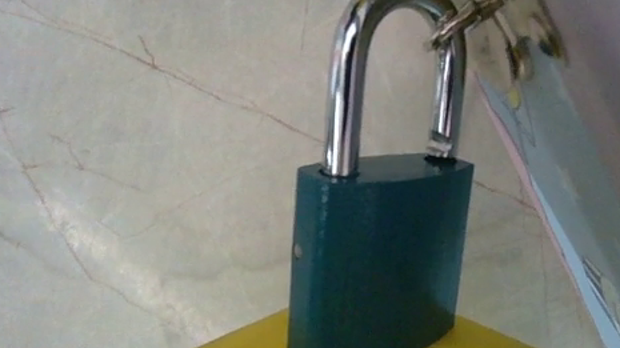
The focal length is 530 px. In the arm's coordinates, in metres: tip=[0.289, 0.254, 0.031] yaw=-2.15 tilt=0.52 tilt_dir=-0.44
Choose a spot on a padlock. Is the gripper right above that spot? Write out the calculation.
Padlock: pixel (382, 263)
Where the gripper would land: (363, 322)
Error right in the image: about 0.005 m
Error up in the image: about 0.016 m
Image right, in the arm's axes = (cos(yaw), sin(yaw)) = (cos(-2.15), sin(-2.15)) = (-0.547, -0.837)
Image up, in the arm's axes = (-sin(yaw), cos(yaw)) = (0.837, -0.547)
Move = error right * image right + error up * image up = 0.005 * (-0.547, -0.837) + 0.016 * (0.837, -0.547) = (0.011, -0.013) m
New position = tip + move = (0.289, 0.254) + (0.011, -0.013) = (0.300, 0.241) m
Distance to move = sqrt(0.011^2 + (-0.013)^2) = 0.017 m
Lined up (within 0.02 m)? 0.017 < 0.02, so yes
